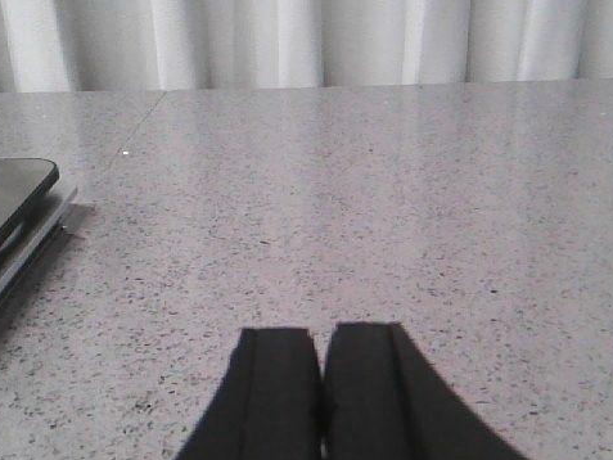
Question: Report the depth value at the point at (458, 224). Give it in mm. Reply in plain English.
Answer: From the viewpoint of this photo, the point at (458, 224) is 377 millimeters away.

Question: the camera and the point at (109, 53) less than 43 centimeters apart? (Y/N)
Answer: N.

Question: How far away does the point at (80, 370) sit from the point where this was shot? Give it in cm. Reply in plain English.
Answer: Measured from the camera, the point at (80, 370) is 26 centimeters away.

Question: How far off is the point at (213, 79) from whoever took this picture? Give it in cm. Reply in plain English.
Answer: The point at (213, 79) appears at a camera distance of 70 centimeters.

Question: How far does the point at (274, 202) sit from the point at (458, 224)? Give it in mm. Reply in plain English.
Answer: Measured point to point, the point at (458, 224) and the point at (274, 202) are 117 millimeters apart.

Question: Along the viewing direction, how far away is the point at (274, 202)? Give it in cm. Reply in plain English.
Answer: Relative to the camera, the point at (274, 202) sits at a depth of 41 centimeters.

